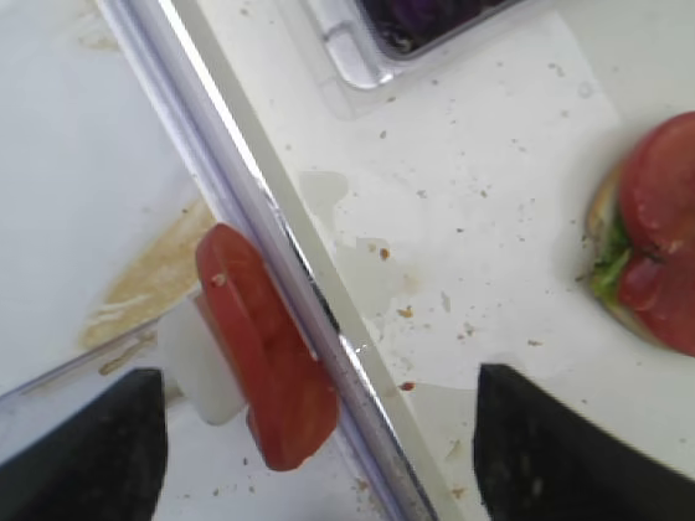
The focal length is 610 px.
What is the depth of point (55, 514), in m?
0.074
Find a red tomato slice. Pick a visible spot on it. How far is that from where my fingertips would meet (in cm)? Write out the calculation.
Where the fingertips would meet: pixel (322, 409), depth ≈ 12.1 cm
Red tomato slice: pixel (289, 393), depth ≈ 20.6 cm
Ahead = object depth - fingertip depth = 20.6 - 12.1 = 8.5 cm
Right of the fingertips ≈ -1.0 cm
Down from the fingertips ≈ 1.4 cm
Distance = sqrt(ahead^2 + right^2 + down^2) = sqrt(8.5^2 + (-1.0)^2 + 1.4^2) = 8.7 cm
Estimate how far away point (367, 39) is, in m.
0.228
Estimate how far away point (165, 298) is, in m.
0.241
